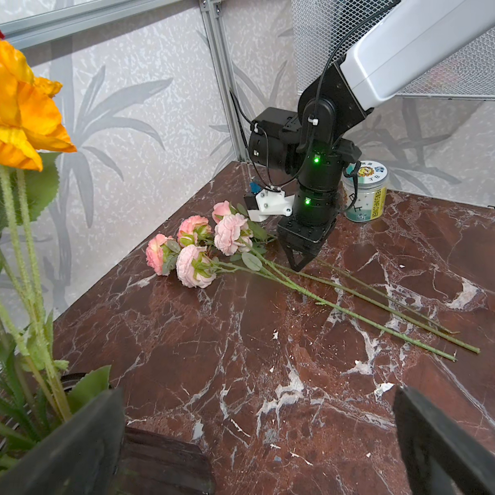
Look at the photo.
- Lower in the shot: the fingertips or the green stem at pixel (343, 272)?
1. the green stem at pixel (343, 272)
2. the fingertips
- 2. the fingertips
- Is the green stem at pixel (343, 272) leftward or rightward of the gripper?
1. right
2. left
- 1. right
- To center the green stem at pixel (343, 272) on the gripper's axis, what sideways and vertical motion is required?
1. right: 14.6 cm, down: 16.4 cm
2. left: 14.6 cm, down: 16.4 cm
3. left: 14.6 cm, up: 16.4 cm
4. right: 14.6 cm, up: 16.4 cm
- 1. right: 14.6 cm, down: 16.4 cm
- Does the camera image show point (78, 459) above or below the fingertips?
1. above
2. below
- 2. below
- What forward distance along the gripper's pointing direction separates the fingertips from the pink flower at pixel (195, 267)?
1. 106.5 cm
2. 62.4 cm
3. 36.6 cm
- 3. 36.6 cm
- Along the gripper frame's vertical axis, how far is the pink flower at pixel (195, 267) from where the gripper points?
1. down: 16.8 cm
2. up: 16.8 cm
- 1. down: 16.8 cm
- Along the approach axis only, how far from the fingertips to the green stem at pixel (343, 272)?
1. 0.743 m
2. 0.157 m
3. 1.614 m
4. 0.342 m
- 4. 0.342 m
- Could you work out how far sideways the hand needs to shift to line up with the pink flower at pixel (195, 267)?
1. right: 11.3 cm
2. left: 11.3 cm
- 2. left: 11.3 cm
